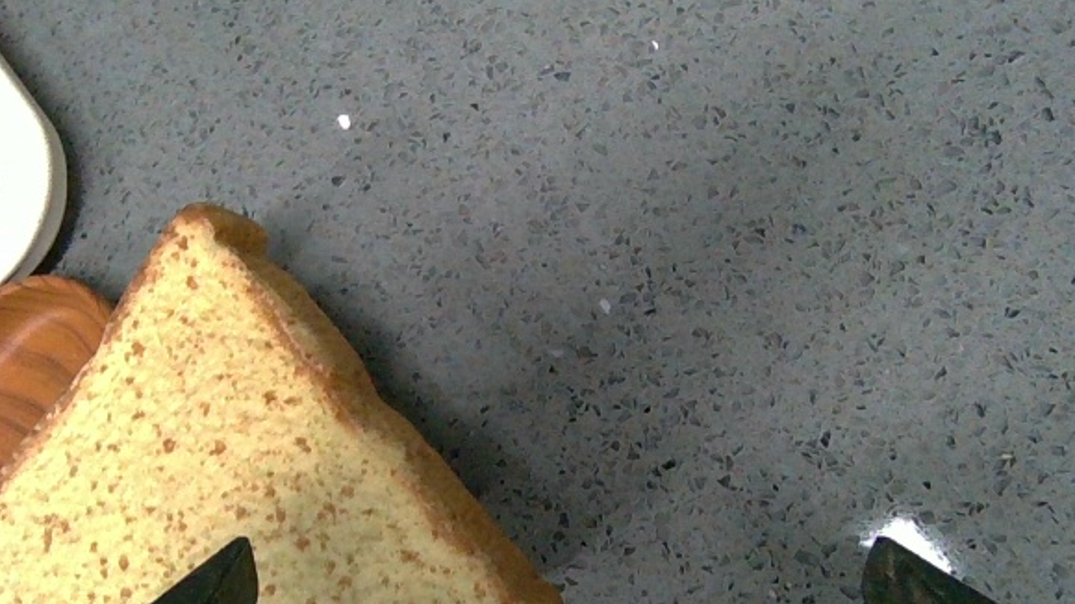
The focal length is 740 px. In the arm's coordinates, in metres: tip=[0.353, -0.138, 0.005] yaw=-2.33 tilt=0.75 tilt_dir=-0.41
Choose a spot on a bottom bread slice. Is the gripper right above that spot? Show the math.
Bottom bread slice: pixel (225, 417)
Spot straight below the gripper: (609, 541)
Offset right in the image ≈ -0.074 m
Offset up in the image ≈ 0.025 m
Image right, in the arm's axes = (cos(yaw), sin(yaw)) = (cos(-2.33), sin(-2.33)) = (-0.688, -0.725)
Image up, in the arm's axes = (-sin(yaw), cos(yaw)) = (0.725, -0.688)
Move = offset right · image right + offset up · image up = -0.074 · (-0.688, -0.725) + 0.025 · (0.725, -0.688) = (0.069, 0.036) m
Target = tip + move = (0.353, -0.138) + (0.069, 0.036) = (0.422, -0.102) m
Distance to move = √(0.069² + 0.036²) = 0.078 m
Lined up (within 0.02 m)? 0.078 ≥ 0.02, so no
